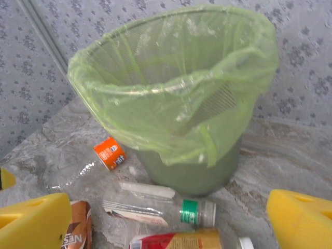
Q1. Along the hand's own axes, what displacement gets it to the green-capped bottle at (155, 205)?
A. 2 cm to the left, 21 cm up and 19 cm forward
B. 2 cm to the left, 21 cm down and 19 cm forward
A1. B. 2 cm to the left, 21 cm down and 19 cm forward

